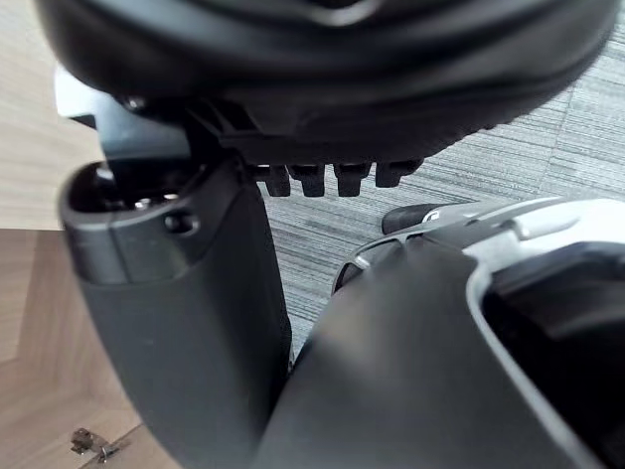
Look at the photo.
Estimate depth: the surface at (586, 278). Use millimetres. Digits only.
65

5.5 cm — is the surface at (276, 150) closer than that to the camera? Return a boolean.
False

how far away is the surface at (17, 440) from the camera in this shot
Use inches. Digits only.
19.2

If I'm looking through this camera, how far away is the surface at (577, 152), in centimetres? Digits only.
50.1

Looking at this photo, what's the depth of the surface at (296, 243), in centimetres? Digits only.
60.5

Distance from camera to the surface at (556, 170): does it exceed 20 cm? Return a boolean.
True

